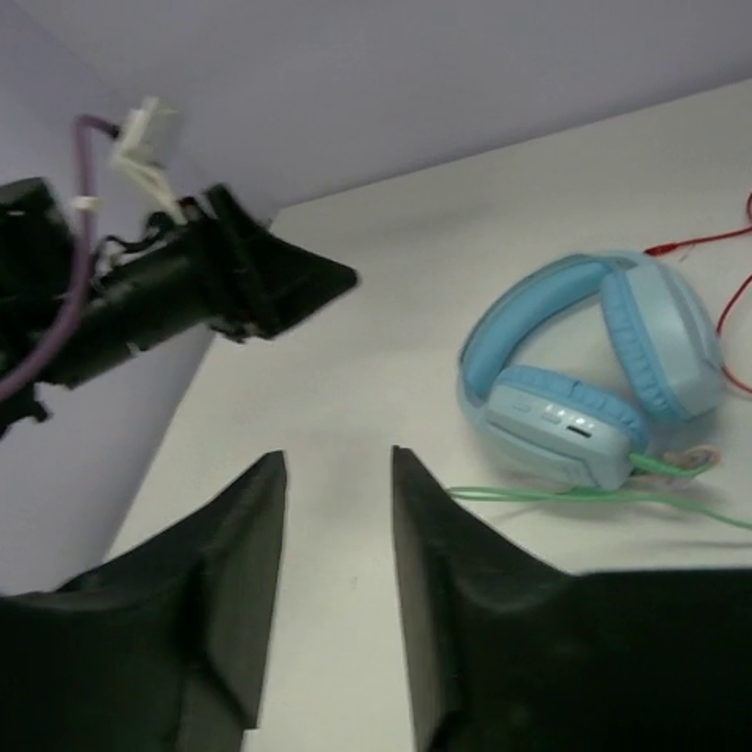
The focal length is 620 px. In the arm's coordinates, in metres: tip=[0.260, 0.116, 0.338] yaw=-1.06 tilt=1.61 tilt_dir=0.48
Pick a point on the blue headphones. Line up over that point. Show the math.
Blue headphones: at (571, 431)
Spot straight below the gripper: (704, 725)
Offset right in the image: about -0.002 m
Offset up in the image: about 0.146 m
Image right, in the arm's axes = (cos(yaw), sin(yaw)) = (cos(-1.06), sin(-1.06)) = (0.489, -0.872)
Image up, in the arm's axes = (-sin(yaw), cos(yaw)) = (0.872, 0.489)
Move = offset right * image right + offset up * image up = -0.002 * (0.489, -0.872) + 0.146 * (0.872, 0.489) = (0.126, 0.073) m
Target = tip + move = (0.260, 0.116) + (0.126, 0.073) = (0.386, 0.189) m
Length of the move = sqrt(0.126^2 + 0.073^2) = 0.146 m
Already lined up (within 0.02 m)? 0.146 >= 0.02, so no
